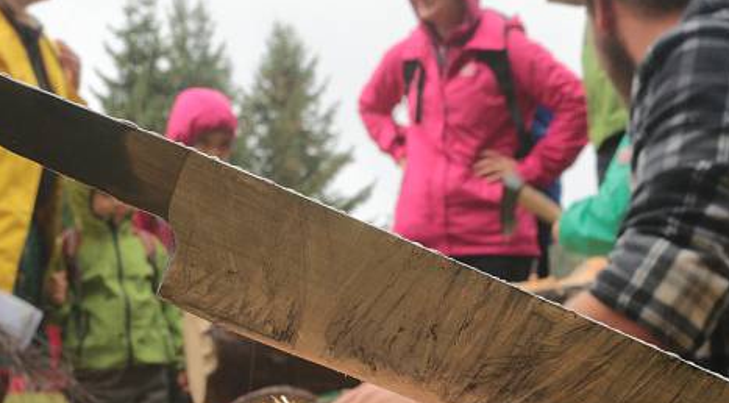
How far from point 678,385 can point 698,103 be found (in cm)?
71

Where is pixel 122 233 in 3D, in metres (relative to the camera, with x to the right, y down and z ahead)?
(-1.04, 0.14, 4.43)

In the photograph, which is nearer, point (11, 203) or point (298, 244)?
point (298, 244)

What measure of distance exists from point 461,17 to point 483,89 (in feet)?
1.34

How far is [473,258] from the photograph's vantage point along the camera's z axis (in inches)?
165

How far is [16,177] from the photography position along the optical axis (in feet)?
10.1

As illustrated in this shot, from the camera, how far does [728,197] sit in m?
1.50

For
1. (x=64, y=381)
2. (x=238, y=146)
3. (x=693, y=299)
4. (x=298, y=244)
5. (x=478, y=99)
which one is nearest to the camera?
(x=298, y=244)

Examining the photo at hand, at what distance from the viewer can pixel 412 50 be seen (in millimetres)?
4728

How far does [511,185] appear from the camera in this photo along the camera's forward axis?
4160mm

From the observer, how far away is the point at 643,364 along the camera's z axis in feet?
3.21

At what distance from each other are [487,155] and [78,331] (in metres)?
1.81

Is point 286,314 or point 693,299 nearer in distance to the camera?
point 286,314

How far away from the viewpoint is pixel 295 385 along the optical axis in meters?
3.89

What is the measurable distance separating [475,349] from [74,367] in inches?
135

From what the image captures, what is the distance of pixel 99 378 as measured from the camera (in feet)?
13.7

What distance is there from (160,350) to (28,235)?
1.16 meters

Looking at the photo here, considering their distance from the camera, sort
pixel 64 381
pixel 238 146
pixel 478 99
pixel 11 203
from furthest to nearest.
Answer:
pixel 238 146, pixel 478 99, pixel 64 381, pixel 11 203

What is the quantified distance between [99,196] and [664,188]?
319 centimetres

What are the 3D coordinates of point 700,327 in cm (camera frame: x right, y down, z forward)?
(45, 17, 145)

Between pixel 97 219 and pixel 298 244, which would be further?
pixel 97 219

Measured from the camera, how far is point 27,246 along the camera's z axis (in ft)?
10.7

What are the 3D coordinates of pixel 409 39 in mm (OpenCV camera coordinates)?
(203, -736, 4832)
